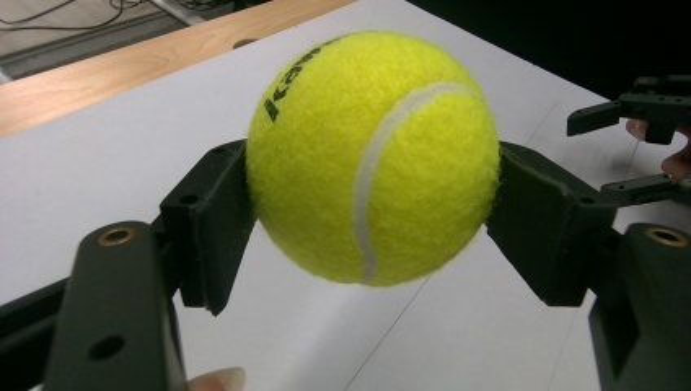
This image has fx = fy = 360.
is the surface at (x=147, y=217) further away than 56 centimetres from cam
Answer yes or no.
No
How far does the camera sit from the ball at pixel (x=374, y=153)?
7.7 centimetres
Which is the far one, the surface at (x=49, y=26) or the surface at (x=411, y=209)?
The surface at (x=49, y=26)
